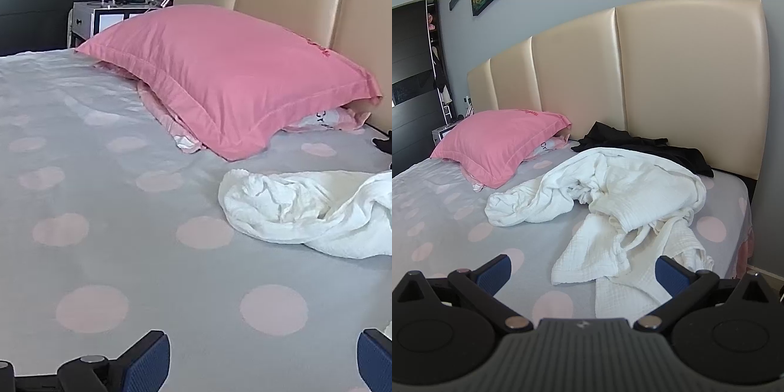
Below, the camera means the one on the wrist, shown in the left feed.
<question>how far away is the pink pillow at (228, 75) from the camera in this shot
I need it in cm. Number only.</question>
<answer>84.0</answer>
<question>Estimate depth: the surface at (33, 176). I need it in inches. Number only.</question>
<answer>25.2</answer>
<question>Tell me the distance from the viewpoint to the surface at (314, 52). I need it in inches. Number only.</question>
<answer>35.6</answer>
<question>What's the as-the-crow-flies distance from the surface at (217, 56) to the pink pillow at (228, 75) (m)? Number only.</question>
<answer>0.075</answer>
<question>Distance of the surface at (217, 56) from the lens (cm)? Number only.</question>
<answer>88.7</answer>
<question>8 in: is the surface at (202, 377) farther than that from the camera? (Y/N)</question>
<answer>Y</answer>
